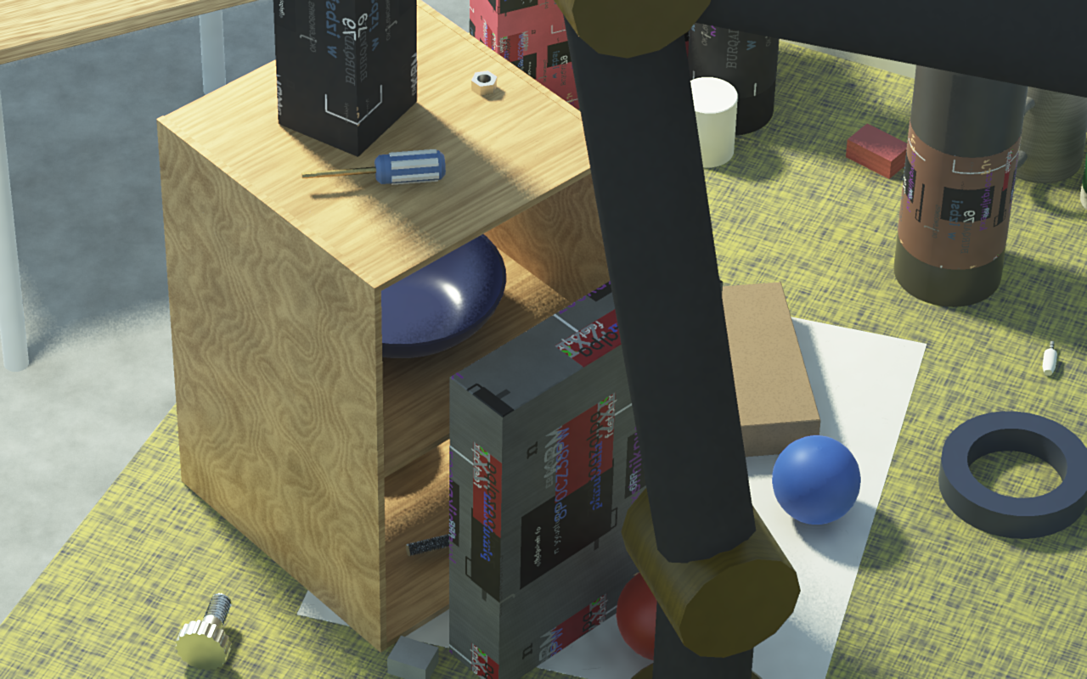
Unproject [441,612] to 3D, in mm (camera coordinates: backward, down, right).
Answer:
(-2605, 200, -75)

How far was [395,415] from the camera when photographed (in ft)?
8.214

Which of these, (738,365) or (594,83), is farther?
(738,365)

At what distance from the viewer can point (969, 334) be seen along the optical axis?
2.846m

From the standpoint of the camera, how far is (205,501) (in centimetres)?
268.7

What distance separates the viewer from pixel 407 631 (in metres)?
2.587

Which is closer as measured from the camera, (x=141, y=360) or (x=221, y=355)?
(x=221, y=355)

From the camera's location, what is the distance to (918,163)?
2797mm

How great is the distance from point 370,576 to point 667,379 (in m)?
0.401

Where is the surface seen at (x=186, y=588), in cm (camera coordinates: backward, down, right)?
(-262.1, 18.4, -26.3)

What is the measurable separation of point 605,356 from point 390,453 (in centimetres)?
17.3

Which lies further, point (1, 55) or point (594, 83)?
point (1, 55)

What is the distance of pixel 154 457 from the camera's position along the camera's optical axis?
2.723m

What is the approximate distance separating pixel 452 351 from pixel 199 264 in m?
0.191

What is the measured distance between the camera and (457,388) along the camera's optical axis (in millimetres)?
2395

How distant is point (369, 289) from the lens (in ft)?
7.702

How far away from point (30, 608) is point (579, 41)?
2.580ft
